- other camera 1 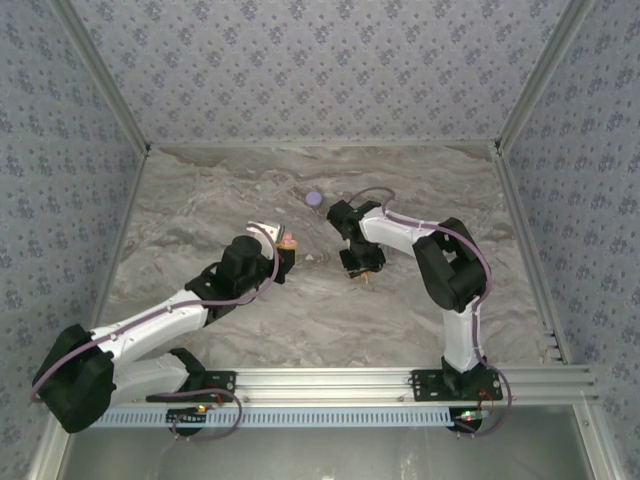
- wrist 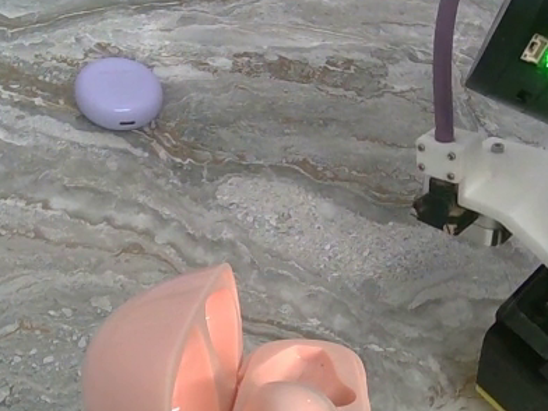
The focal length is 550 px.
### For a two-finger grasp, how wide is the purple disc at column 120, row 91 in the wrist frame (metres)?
0.049

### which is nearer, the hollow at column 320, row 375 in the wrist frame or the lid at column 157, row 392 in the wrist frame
lid

